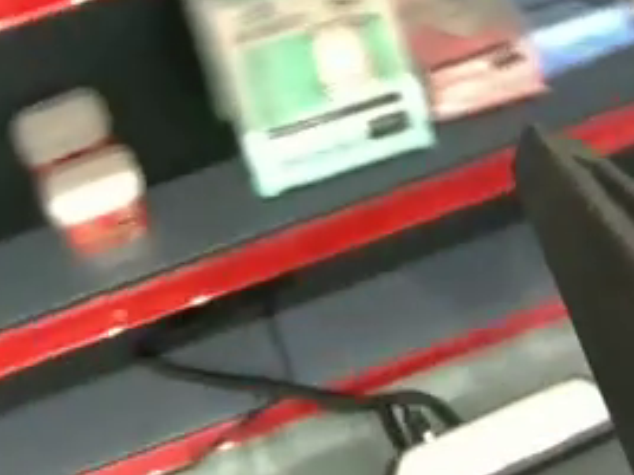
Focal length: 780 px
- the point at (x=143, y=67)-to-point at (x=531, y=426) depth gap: 0.130 meters
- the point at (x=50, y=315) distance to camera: 0.662 meters
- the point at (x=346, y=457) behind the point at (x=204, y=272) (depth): 0.384 meters
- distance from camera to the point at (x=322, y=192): 0.741 meters
